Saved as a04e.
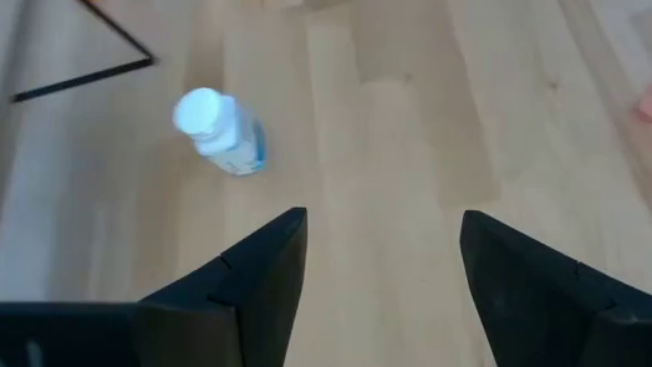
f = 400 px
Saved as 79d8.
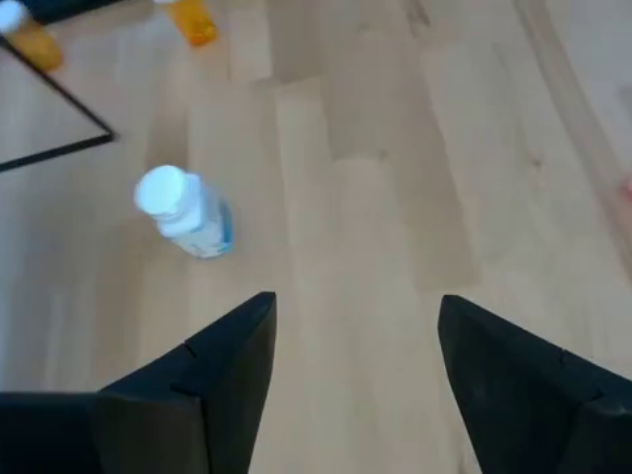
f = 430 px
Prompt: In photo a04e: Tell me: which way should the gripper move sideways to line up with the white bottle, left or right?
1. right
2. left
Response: 2

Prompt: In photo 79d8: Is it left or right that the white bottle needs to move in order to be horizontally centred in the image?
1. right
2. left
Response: 1

